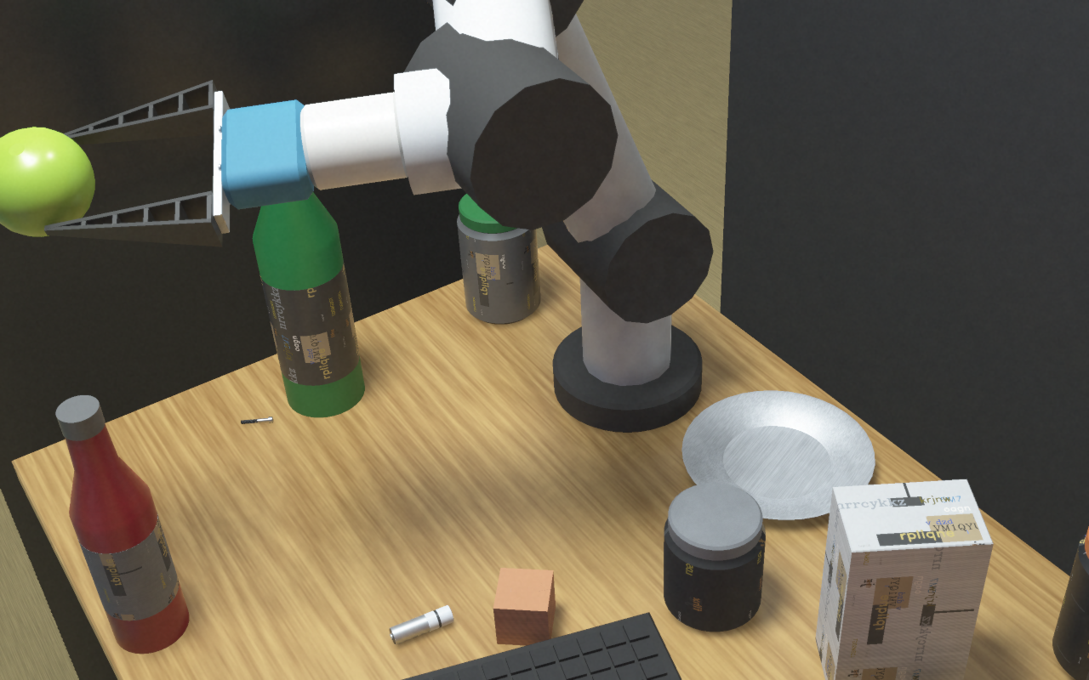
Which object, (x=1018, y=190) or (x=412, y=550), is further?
(x=1018, y=190)

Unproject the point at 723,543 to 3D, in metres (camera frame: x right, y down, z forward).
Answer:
(0.133, 0.151, 0.998)

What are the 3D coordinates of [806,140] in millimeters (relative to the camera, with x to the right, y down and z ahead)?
(287, -218, 1466)

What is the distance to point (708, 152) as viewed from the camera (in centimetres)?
351.1

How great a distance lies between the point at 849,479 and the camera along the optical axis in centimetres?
116.5

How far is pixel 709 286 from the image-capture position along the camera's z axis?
9.966ft

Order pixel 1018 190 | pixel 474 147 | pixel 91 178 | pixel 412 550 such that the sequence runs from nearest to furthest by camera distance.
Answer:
pixel 474 147 → pixel 91 178 → pixel 412 550 → pixel 1018 190

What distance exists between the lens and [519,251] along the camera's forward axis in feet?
4.37

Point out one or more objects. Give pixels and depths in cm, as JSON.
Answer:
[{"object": "block", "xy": [524, 606], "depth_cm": 103.0}]

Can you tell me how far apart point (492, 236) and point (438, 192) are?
1.297 feet

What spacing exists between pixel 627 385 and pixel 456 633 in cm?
30.0

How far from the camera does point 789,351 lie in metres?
1.65

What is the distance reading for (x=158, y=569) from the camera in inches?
40.53

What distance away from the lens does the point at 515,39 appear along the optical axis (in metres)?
0.90

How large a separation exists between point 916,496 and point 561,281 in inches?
23.23

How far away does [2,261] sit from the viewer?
4.650ft

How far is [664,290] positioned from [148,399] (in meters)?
0.74

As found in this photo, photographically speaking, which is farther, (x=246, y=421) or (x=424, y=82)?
(x=246, y=421)
